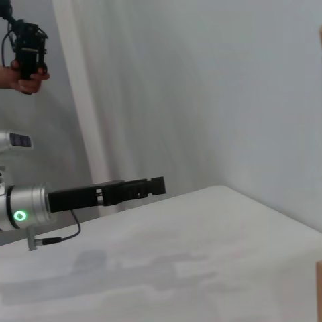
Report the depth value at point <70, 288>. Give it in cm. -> 64.0 cm.
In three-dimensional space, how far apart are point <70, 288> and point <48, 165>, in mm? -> 1150 mm.
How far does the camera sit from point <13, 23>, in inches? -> 36.1 in.
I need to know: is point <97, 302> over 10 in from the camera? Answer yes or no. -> Yes.
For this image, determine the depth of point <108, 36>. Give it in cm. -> 137.1 cm.
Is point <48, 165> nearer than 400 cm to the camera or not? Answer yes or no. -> Yes.
